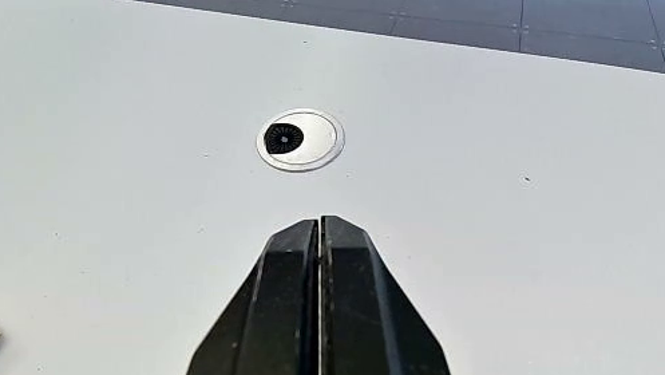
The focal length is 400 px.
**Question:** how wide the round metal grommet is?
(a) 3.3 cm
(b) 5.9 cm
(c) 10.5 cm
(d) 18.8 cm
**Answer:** (b)

